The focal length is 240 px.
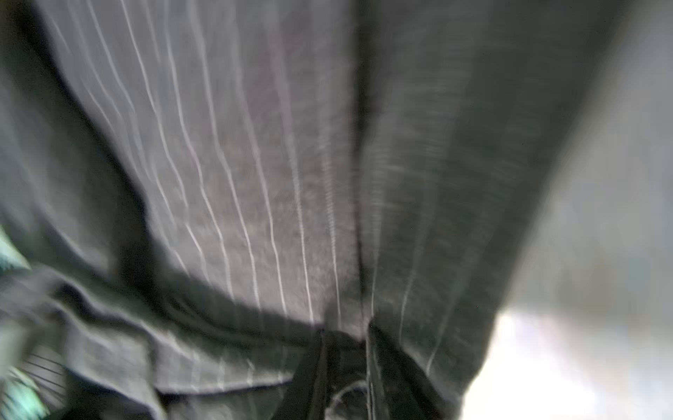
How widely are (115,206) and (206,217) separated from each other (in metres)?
0.054

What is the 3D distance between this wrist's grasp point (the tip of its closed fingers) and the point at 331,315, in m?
0.012

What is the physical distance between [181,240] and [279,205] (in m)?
0.056

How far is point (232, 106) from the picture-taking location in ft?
0.233

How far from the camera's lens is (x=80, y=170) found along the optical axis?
100 mm

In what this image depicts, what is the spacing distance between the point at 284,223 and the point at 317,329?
4.4 cm

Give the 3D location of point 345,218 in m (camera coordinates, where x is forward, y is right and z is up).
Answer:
(0.076, 0.000, -0.004)

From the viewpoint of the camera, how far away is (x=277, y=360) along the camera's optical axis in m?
0.106

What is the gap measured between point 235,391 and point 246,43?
147 mm

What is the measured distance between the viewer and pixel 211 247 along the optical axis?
3.89 inches

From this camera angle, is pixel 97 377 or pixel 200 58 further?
pixel 97 377

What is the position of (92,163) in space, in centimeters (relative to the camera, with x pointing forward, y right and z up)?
(10.2, -11.0, 1.8)

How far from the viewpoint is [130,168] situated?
0.104 meters

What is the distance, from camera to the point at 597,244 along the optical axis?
0.162 ft

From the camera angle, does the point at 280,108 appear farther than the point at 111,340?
No

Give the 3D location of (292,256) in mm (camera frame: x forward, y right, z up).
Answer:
(88, -19, -17)

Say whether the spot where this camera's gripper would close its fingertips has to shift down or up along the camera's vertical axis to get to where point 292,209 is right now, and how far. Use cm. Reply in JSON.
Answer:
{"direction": "up", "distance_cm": 5.0}

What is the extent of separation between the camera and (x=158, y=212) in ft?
0.340

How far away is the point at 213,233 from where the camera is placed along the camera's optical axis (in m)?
0.096

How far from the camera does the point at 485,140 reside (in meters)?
0.056

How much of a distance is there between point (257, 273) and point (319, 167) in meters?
0.053

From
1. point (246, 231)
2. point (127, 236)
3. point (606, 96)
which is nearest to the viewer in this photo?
point (606, 96)

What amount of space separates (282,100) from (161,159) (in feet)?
0.204

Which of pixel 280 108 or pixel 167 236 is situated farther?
pixel 167 236

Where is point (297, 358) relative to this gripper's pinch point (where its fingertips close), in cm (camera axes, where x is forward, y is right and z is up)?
(1.0, -1.9, -1.2)

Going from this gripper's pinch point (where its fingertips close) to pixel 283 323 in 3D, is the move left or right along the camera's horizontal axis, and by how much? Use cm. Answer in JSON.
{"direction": "left", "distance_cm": 2.5}

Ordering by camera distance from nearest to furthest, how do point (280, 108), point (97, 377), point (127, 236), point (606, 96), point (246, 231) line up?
point (606, 96) → point (280, 108) → point (246, 231) → point (127, 236) → point (97, 377)
